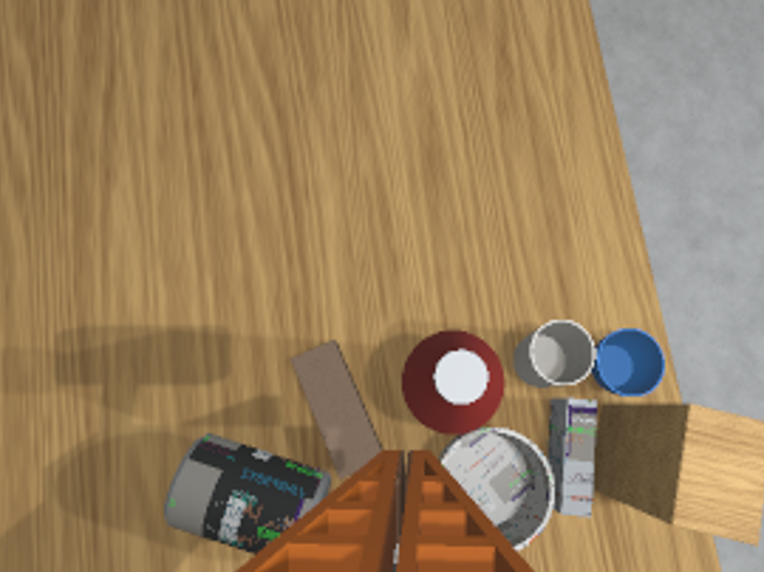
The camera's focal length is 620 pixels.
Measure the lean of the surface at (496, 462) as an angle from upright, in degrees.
90°
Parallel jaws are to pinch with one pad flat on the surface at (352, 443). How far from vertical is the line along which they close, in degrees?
0°
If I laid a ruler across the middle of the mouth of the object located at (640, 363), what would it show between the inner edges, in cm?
5 cm
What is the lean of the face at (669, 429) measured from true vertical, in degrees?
0°
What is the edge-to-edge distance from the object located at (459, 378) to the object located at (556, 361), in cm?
3 cm
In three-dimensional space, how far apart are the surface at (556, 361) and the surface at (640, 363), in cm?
8 cm
